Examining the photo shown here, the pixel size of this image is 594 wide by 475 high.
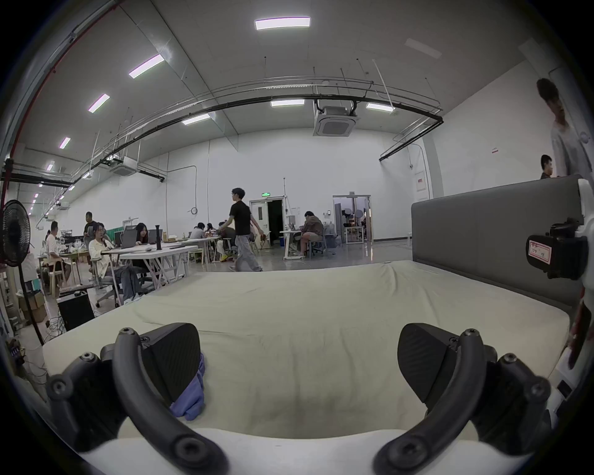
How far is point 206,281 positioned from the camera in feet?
3.833

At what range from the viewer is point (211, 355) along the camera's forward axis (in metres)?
0.398

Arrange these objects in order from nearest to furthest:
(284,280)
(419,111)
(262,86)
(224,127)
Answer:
(284,280), (419,111), (262,86), (224,127)

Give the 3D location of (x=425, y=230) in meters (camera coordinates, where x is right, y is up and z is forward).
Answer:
(1.027, 0.057, 1.174)

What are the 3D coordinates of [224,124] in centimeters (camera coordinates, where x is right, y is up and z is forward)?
(-272.9, 423.7, 535.7)

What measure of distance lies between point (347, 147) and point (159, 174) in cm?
934.5

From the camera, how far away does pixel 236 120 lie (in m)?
5.800

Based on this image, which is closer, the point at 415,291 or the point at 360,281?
the point at 415,291

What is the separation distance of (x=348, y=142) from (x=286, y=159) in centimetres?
292.0

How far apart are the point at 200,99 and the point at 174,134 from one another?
2.930 metres

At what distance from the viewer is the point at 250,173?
706.7 cm

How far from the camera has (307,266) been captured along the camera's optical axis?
380.6 centimetres

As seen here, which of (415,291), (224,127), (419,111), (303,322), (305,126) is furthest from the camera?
(305,126)

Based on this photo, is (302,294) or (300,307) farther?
(302,294)

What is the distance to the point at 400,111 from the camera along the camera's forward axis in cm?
508.6

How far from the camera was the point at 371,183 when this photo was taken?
23.518 feet

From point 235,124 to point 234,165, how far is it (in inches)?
72.03

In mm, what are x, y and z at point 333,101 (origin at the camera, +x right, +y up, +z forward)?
(1257, 4807, 4941)

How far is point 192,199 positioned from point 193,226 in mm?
1247

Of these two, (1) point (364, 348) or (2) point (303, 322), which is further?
(2) point (303, 322)

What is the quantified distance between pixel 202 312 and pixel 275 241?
7018 millimetres

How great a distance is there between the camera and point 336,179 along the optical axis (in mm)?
7146

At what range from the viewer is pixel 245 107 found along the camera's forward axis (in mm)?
5089
